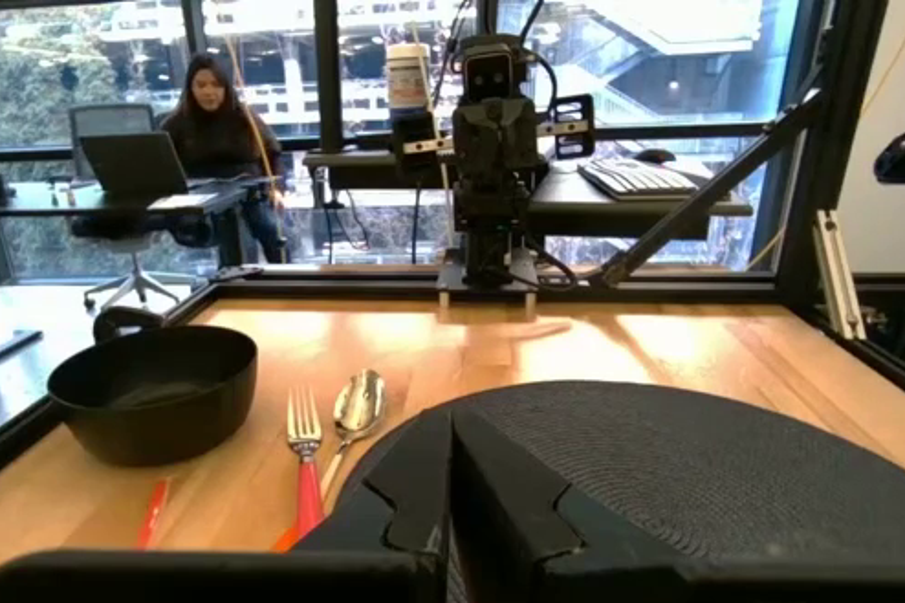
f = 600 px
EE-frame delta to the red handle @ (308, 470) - 6.5 centimeters left; 18.0 centimeters down; 27.0 centimeters forward.
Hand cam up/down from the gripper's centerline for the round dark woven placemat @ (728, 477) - Down.
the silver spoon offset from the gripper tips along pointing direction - 35.2 centimeters.
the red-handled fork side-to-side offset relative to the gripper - 7.8 centimeters left.
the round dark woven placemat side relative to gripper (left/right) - Right.
